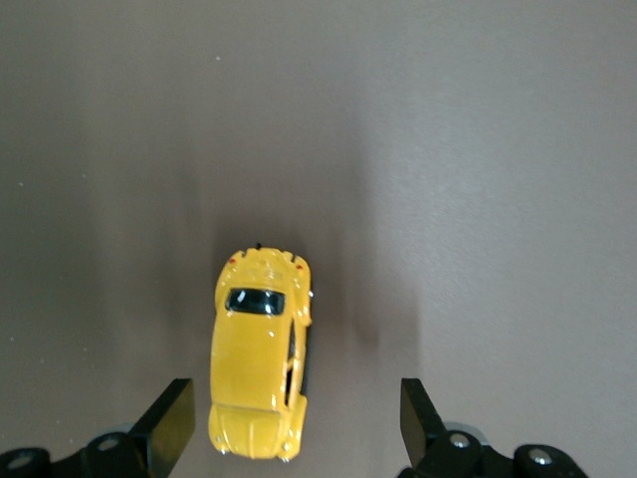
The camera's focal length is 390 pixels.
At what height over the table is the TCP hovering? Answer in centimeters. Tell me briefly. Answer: The drop is 3.9 cm.
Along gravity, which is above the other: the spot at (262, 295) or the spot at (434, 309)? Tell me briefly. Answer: The spot at (262, 295) is higher.
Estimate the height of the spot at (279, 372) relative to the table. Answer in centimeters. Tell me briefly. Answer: Its height is 3.5 cm.
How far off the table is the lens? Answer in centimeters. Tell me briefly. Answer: The camera is at 19.4 cm.
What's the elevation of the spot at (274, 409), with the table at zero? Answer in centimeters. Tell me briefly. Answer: It's 3.4 cm up.
